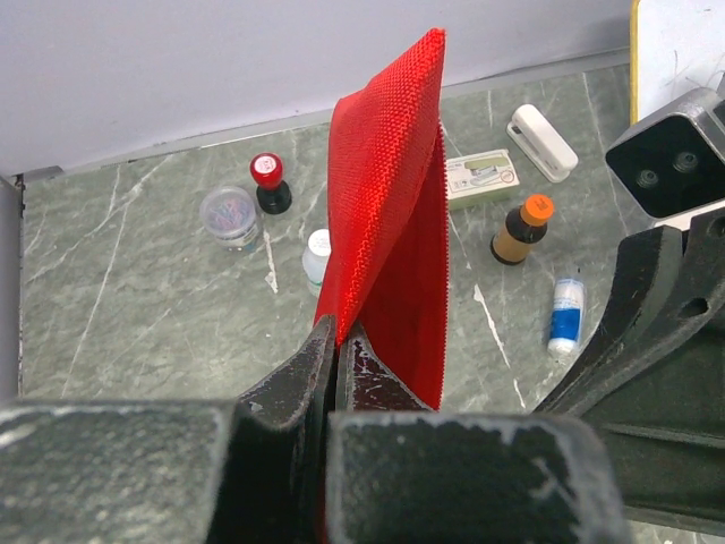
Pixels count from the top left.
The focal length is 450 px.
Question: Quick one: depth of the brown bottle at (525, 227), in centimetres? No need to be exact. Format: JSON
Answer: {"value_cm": 46}

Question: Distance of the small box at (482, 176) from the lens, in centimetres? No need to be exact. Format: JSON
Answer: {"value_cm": 53}

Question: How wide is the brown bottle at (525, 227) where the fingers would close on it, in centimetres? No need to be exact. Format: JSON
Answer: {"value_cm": 4}

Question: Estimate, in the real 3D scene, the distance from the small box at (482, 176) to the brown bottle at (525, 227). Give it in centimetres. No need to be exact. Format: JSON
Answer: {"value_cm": 10}

